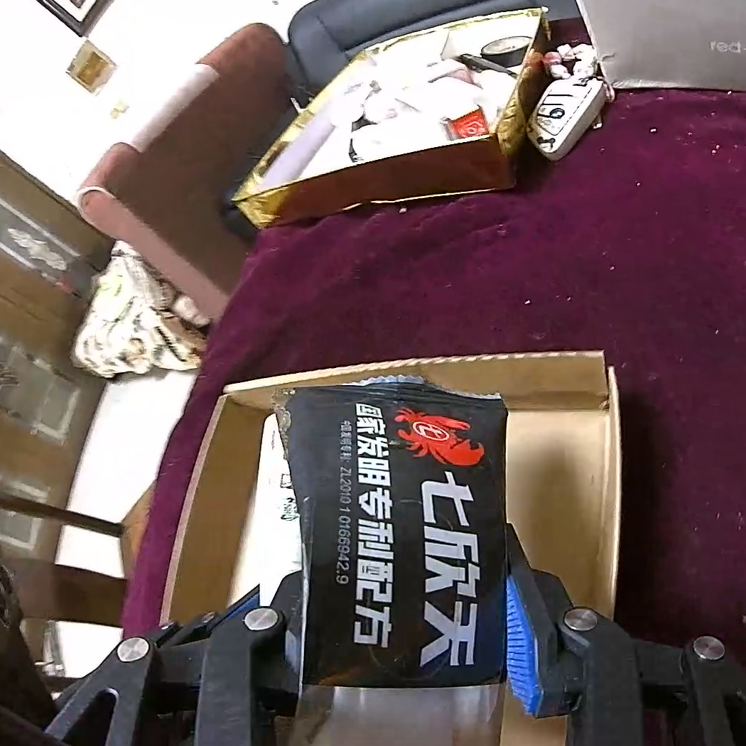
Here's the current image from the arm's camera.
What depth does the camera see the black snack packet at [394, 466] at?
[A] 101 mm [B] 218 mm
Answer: A
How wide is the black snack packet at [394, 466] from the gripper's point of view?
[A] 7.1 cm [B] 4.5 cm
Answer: B
